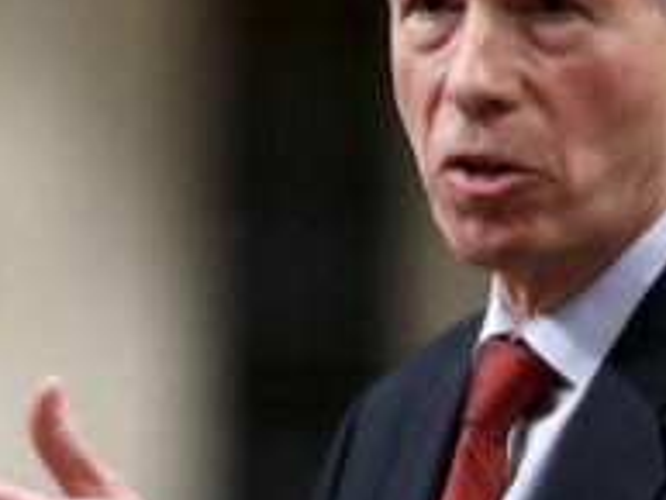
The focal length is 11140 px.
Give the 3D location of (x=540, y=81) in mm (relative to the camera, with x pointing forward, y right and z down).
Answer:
(6778, 126, -103)

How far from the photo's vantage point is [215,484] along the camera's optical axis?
25.2 metres

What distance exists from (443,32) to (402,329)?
60.8 feet

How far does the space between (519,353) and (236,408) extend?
18.2 meters

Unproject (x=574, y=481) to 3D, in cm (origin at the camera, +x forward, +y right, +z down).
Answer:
(687, 15, 14)

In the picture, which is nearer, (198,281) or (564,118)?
(564,118)

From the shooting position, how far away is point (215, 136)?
25363mm

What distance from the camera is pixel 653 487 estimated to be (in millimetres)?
6768

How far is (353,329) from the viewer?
2548 cm

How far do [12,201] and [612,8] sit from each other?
18.0 m

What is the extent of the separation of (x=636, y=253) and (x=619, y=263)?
13 millimetres

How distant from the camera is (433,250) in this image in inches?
997

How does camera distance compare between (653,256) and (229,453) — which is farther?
(229,453)

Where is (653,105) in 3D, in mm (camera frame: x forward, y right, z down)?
(6879, 198, -89)

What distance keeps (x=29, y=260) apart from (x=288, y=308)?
854 millimetres

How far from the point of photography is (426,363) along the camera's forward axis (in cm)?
755

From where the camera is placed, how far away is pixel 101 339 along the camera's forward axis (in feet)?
81.9

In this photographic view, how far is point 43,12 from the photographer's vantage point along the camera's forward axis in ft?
81.8

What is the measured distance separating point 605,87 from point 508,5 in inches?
3.3

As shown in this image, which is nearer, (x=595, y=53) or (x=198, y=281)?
(x=595, y=53)

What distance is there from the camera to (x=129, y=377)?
2500cm
